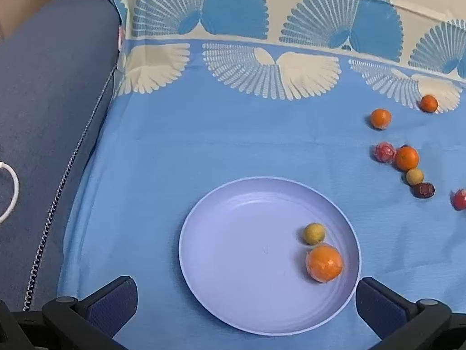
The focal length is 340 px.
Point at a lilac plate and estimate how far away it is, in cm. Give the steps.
Position in the image: (241, 222)
Opposite edges: (178, 256), (359, 256)
Span in pixels = 359 - 178 = 181 px
Real span: about 19.7 cm
Distance from the camera = focal length * real span / span in pixels = 340 * 19.7 / 181 = 37.0 cm
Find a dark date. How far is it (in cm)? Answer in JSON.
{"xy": [423, 190], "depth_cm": 43.7}
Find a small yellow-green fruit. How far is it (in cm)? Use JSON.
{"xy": [313, 233], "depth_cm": 37.1}
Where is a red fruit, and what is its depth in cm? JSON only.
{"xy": [462, 198], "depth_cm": 42.7}
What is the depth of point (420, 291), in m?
0.348
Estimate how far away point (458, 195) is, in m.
0.432
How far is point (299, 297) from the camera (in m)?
0.342
